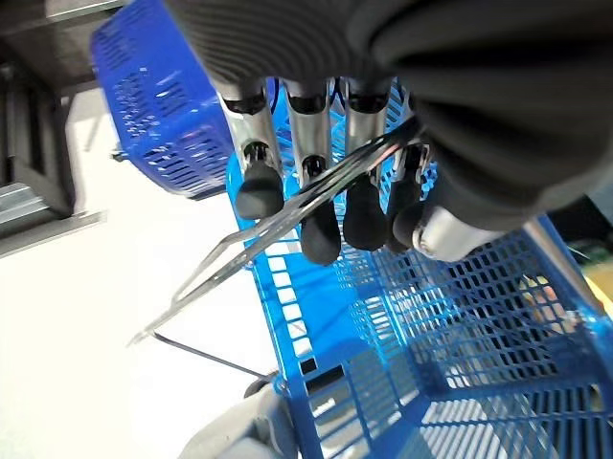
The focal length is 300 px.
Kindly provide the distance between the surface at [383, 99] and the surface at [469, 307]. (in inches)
roughly 13.6 inches
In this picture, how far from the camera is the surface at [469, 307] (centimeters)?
Maybe 38.1 centimeters.
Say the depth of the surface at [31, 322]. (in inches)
The surface at [31, 322] sits about 27.0 inches away.
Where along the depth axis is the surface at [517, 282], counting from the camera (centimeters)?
Looks like 33.9 centimeters.
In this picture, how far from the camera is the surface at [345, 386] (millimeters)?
I'd say 323 millimeters.
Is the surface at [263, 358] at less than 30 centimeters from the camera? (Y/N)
N
